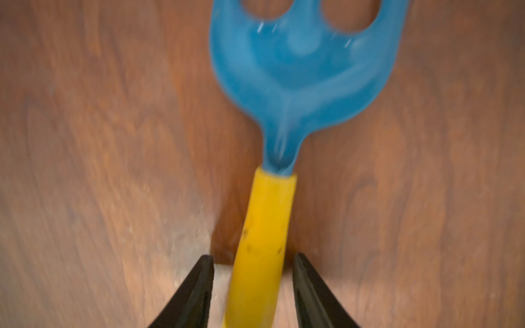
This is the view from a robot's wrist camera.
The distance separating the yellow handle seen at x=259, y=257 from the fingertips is 0.022 m.
